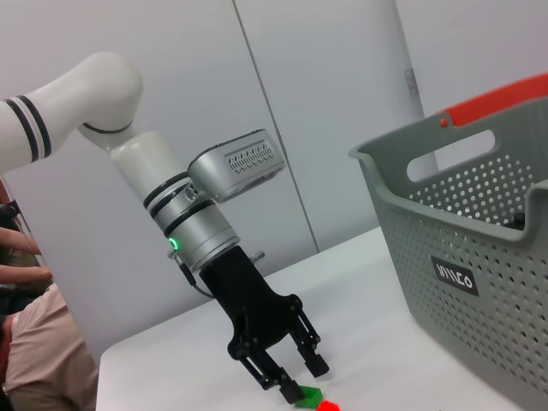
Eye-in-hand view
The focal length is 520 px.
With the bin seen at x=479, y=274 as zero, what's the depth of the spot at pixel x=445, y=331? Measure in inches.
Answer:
Just about 3.9 inches.
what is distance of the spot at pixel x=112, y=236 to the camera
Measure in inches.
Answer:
It's about 31.6 inches away.
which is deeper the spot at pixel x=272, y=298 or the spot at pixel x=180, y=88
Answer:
I think the spot at pixel x=180, y=88.
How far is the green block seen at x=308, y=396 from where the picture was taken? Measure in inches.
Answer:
About 19.1 inches.
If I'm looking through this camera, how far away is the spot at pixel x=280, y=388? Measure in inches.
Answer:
Approximately 18.8 inches.
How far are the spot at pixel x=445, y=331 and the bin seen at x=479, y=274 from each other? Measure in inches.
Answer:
Somewhere around 4.7 inches.
